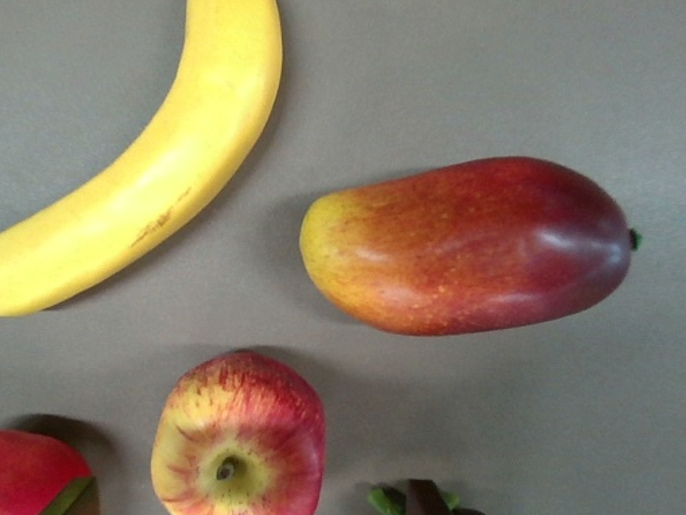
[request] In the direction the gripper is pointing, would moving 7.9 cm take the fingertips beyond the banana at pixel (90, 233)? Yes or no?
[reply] Yes.
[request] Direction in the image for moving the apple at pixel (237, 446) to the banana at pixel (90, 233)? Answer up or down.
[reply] Up.
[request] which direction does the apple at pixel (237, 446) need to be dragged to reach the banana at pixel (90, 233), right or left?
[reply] Left.
